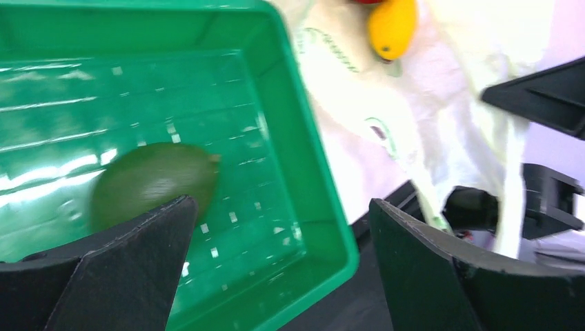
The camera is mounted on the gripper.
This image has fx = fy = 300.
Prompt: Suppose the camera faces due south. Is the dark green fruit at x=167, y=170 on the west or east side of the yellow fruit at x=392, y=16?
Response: east

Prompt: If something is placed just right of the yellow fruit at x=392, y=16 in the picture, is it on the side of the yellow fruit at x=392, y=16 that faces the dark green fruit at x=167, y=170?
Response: no

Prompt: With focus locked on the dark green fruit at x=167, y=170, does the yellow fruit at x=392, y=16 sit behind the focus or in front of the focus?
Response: behind the focus

